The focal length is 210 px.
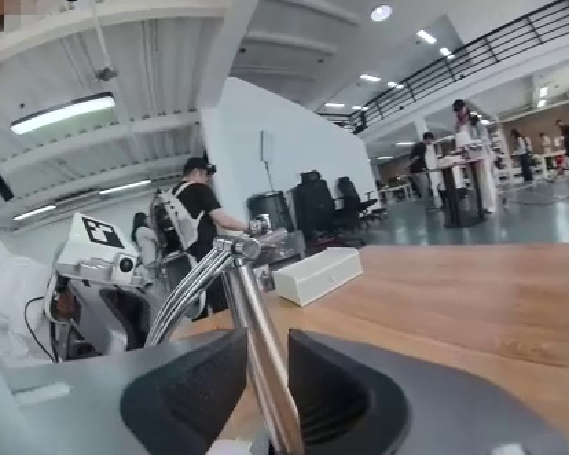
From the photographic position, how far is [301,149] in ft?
12.903

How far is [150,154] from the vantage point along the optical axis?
3.750 meters

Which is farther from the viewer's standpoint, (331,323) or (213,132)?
(213,132)

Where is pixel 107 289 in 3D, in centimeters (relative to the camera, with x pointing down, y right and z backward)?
(6.6, -18.5, -17.2)

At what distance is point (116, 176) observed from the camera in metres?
3.744

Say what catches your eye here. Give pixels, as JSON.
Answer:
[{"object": "straight post", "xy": [254, 327]}]

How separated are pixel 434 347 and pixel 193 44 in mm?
2760

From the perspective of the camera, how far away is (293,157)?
3.764 metres

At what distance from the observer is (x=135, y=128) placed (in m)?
2.525

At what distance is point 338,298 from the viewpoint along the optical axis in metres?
0.548

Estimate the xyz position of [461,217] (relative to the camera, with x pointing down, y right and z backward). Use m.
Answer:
(-0.129, 2.392, -2.352)

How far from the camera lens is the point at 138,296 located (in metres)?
0.195

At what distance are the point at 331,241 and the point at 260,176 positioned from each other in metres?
1.494

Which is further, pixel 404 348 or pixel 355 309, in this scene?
pixel 355 309

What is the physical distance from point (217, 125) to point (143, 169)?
103.77 inches

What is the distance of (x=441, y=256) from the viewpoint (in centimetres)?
60.1

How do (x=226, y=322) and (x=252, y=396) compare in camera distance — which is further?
(x=226, y=322)

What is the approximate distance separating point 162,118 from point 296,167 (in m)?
2.409
